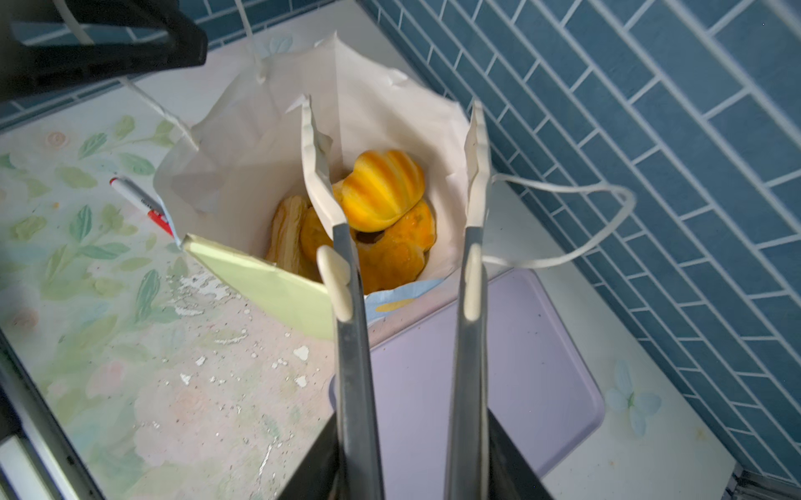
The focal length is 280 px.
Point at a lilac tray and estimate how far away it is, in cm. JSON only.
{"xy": [546, 401], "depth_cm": 45.6}
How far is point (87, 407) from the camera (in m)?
0.34
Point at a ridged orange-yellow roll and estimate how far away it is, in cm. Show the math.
Location: (385, 183)
Edge pixels: (354, 163), (402, 214)
Size in pixels = √((402 − 354)² + (214 − 163)²) = 70 px
Real size ≈ 6.0 cm
Depth = focal length × real size ÷ size in pixels = 280 × 6.0 ÷ 70 = 24.0 cm
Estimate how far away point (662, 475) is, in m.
0.47
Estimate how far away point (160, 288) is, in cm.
38.7
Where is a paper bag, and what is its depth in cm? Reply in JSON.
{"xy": [415, 115], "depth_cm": 24.3}
